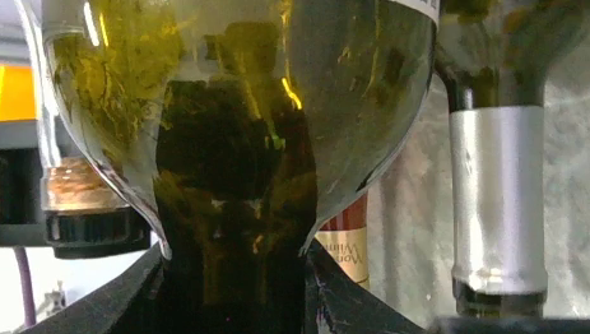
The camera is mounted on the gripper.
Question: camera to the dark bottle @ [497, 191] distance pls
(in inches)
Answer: 6.9in

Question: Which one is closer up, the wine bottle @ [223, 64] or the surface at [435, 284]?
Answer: the wine bottle @ [223, 64]

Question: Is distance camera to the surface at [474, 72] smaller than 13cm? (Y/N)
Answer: N

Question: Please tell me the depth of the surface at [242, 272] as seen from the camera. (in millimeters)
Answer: 108mm

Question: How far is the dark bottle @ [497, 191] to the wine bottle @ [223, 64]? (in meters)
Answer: 0.113m

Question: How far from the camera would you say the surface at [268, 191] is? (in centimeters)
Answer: 10.3cm

